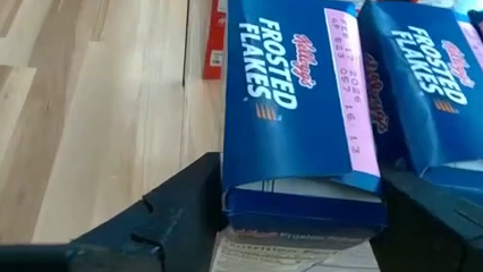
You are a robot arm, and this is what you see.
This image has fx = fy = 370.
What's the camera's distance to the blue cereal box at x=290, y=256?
~11.4 cm
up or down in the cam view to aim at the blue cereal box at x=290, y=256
Down
